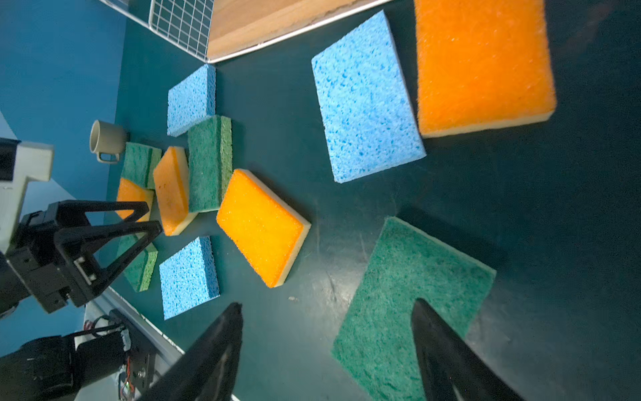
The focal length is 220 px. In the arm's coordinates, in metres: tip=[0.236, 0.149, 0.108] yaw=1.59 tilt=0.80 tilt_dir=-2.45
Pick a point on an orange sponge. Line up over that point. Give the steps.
Orange sponge: at (263, 226)
Spot straight below the gripper: (383, 278)
Gap right in the image ~ -0.125 m
Gap up in the image ~ 0.033 m
Image right, in the arm's axes = (cos(yaw), sin(yaw)) = (cos(1.59), sin(1.59)) = (-0.019, 1.000)
Image up, in the arm's axes = (-sin(yaw), cos(yaw)) = (-1.000, -0.019)
Move = gap right * image right + gap up * image up = -0.125 * (-0.019, 1.000) + 0.033 * (-1.000, -0.019) = (-0.031, -0.126) m
Target = tip + move = (0.236, 0.149) + (-0.031, -0.126) = (0.205, 0.023) m
Length of the move = sqrt((-0.031)**2 + (-0.126)**2) = 0.130 m
Lined up to begin with (within 0.02 m)? 0.130 >= 0.02, so no
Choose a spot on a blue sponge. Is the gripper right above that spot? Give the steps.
Blue sponge: at (372, 137)
Spot straight below the gripper: (383, 278)
Gap right in the image ~ -0.007 m
Gap up in the image ~ 0.102 m
Image right, in the arm's axes = (cos(yaw), sin(yaw)) = (cos(1.59), sin(1.59)) = (-0.019, 1.000)
Image up, in the arm's axes = (-sin(yaw), cos(yaw)) = (-1.000, -0.019)
Move = gap right * image right + gap up * image up = -0.007 * (-0.019, 1.000) + 0.102 * (-1.000, -0.019) = (-0.102, -0.009) m
Target = tip + move = (0.236, 0.149) + (-0.102, -0.009) = (0.134, 0.140) m
Length of the move = sqrt((-0.102)**2 + (-0.009)**2) = 0.102 m
Lined up (within 0.02 m)? 0.102 >= 0.02, so no
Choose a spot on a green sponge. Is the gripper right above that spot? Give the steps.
Green sponge: at (208, 135)
Spot straight below the gripper: (383, 278)
Gap right in the image ~ -0.228 m
Gap up in the image ~ 0.142 m
Image right, in the arm's axes = (cos(yaw), sin(yaw)) = (cos(1.59), sin(1.59)) = (-0.019, 1.000)
Image up, in the arm's axes = (-sin(yaw), cos(yaw)) = (-1.000, -0.019)
Move = gap right * image right + gap up * image up = -0.228 * (-0.019, 1.000) + 0.142 * (-1.000, -0.019) = (-0.138, -0.231) m
Target = tip + move = (0.236, 0.149) + (-0.138, -0.231) = (0.098, -0.082) m
Length of the move = sqrt((-0.138)**2 + (-0.231)**2) = 0.269 m
Lined up (within 0.02 m)? 0.269 >= 0.02, so no
